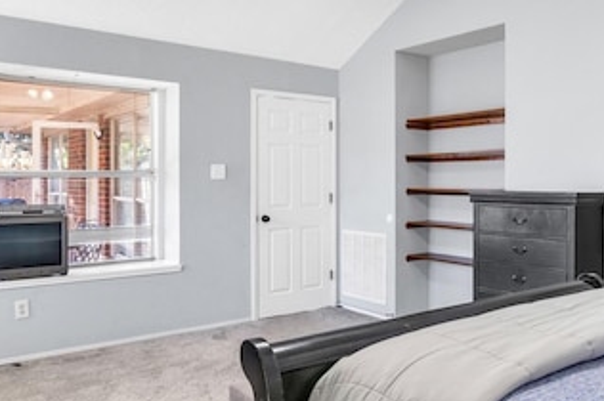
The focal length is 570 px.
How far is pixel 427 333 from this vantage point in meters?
1.45

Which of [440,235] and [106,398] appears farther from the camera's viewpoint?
[440,235]

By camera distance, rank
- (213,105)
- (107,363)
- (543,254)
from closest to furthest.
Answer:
1. (543,254)
2. (107,363)
3. (213,105)

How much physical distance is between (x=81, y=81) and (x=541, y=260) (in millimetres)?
3652

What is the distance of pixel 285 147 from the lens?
5327 millimetres

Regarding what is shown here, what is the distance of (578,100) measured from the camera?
3511 mm

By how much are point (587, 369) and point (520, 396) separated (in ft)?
0.87

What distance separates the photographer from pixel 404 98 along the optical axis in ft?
16.4

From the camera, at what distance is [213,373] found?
384cm

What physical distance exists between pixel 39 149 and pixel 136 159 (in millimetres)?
737

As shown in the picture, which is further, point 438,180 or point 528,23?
point 438,180

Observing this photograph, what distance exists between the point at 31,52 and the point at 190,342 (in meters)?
2.40

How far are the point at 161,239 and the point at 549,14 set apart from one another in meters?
3.53

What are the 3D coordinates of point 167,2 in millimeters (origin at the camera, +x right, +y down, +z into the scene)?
(-975, -1470, 4294)

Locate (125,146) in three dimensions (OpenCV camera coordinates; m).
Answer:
(-1.44, -0.46, 4.90)

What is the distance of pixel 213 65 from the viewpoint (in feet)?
16.1

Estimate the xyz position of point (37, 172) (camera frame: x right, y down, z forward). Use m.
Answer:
(-1.92, -0.21, 4.44)

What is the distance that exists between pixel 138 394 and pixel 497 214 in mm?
2444

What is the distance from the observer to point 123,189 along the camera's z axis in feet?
16.1

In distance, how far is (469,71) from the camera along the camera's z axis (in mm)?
4767

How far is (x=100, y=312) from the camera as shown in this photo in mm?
4490

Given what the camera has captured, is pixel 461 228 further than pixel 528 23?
Yes

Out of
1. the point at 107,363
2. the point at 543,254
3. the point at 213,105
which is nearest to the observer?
the point at 543,254
